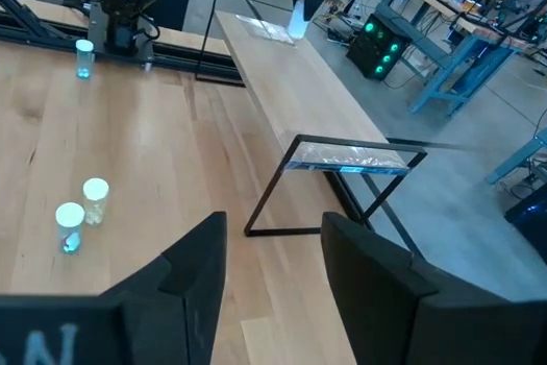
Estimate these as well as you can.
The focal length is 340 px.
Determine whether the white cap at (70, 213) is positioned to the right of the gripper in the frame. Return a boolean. False
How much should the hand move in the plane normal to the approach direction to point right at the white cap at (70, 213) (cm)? 18.4 cm to the left and 10.4 cm down.
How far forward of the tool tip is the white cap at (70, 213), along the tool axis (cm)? Approx. 21.2 cm.
